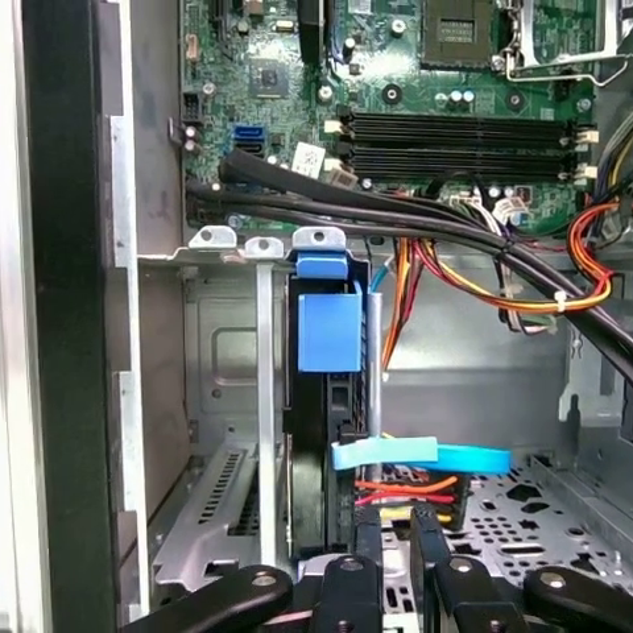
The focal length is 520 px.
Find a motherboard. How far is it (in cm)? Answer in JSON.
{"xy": [381, 95], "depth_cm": 30.5}
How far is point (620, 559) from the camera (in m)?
0.23
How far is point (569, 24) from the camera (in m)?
0.31
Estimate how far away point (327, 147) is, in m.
0.30
